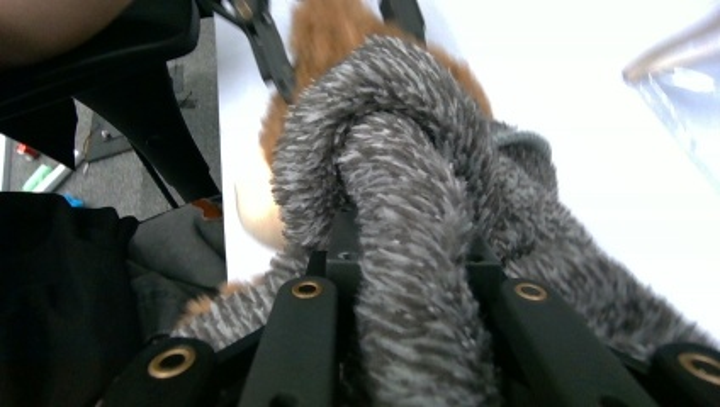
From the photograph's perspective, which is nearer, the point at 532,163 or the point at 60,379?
the point at 532,163

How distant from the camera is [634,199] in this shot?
0.725 ft

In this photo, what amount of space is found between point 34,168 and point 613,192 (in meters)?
1.632

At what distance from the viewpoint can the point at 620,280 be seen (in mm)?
90

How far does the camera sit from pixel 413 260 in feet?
0.237

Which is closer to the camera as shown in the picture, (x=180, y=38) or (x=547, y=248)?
(x=547, y=248)

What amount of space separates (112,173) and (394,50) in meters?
1.390

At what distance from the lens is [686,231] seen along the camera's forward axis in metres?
0.208

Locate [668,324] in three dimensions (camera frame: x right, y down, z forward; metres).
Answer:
(0.072, 0.028, 0.085)

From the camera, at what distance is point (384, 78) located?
0.288 ft

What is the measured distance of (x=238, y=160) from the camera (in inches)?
11.47

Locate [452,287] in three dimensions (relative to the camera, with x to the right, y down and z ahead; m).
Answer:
(0.018, 0.016, 0.070)

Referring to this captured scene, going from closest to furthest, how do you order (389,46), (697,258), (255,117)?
(389,46), (697,258), (255,117)

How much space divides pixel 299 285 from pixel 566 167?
0.223m

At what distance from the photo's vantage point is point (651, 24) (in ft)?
0.895

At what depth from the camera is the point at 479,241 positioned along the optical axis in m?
0.088

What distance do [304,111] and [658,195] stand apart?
23.1cm

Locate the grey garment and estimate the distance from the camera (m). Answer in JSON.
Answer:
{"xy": [399, 170], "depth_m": 0.083}
